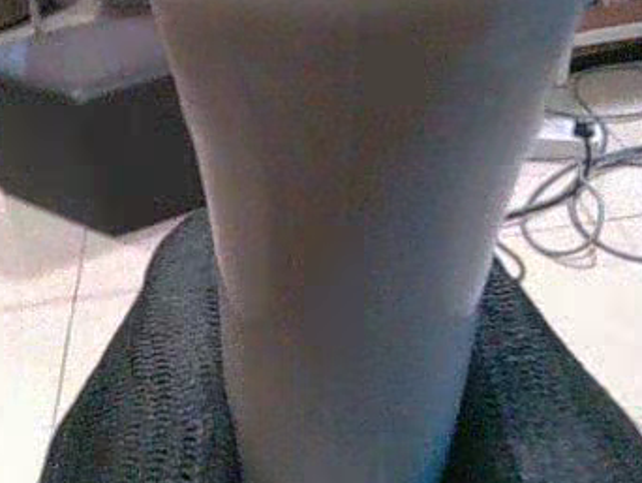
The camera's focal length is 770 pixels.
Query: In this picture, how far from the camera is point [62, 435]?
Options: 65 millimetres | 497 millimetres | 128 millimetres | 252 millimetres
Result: 65 millimetres
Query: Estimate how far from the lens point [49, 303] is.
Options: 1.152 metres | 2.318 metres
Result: 1.152 metres
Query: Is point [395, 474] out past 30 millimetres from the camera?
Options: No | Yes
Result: Yes
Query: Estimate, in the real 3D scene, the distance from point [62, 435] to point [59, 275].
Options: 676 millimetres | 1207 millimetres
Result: 1207 millimetres
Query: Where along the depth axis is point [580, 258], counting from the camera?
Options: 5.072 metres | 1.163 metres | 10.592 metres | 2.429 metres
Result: 1.163 metres
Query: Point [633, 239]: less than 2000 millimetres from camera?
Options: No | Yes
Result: Yes
